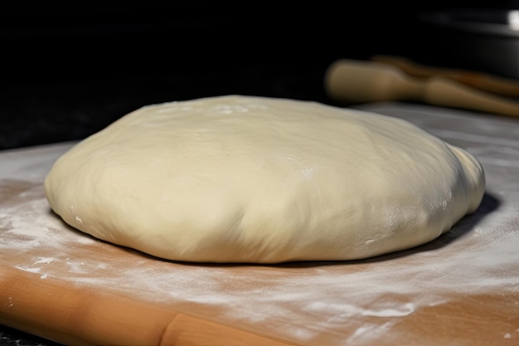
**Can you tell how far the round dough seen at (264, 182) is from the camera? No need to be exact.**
27 inches

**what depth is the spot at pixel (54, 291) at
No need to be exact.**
25 inches

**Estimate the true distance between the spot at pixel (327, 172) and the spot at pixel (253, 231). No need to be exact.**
2 inches

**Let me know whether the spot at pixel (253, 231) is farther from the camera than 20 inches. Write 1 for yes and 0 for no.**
1

